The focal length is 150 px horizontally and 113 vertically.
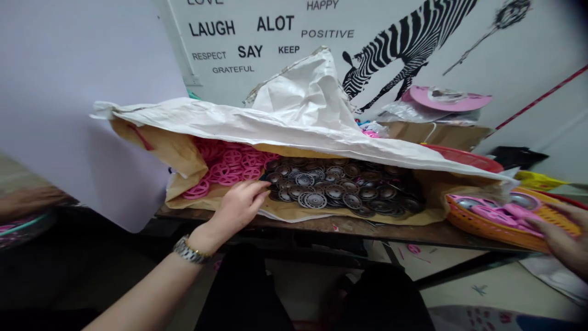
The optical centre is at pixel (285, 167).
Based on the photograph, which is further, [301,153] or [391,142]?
[301,153]

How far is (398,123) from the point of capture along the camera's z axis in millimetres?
993

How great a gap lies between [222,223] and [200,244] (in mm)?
41

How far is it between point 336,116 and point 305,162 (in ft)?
1.22

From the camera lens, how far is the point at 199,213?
37.3 centimetres

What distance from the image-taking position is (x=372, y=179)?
44.4 cm

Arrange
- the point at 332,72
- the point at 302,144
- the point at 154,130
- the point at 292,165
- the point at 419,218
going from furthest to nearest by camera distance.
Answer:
the point at 332,72, the point at 292,165, the point at 419,218, the point at 154,130, the point at 302,144

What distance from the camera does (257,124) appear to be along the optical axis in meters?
0.28

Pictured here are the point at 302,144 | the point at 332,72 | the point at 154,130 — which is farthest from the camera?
the point at 332,72

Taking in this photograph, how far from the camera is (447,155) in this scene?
67.3cm

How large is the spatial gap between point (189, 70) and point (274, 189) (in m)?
1.46

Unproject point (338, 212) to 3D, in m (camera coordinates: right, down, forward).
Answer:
(0.129, 0.146, 0.359)

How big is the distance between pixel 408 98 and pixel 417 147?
1103 millimetres

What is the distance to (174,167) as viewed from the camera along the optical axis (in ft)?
1.12

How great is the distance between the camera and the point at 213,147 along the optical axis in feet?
1.86

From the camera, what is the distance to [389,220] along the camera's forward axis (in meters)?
0.35

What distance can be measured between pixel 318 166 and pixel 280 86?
640 millimetres

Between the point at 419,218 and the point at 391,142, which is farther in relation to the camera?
the point at 419,218

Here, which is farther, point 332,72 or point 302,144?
point 332,72

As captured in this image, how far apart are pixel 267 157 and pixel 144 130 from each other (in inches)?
15.02

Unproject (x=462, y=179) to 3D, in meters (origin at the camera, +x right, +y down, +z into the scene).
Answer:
(0.424, 0.039, 0.349)

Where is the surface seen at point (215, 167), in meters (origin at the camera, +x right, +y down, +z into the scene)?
(-0.250, 0.002, 0.521)

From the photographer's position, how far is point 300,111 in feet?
2.06
